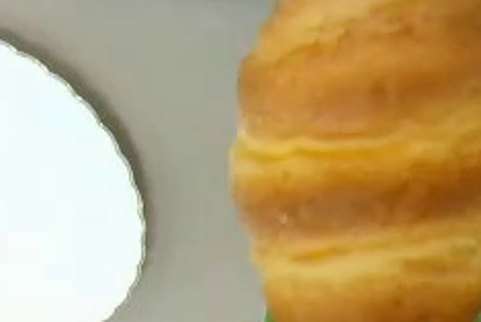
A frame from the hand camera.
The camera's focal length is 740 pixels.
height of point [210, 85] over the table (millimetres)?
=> 0 mm
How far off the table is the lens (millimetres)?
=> 352 mm
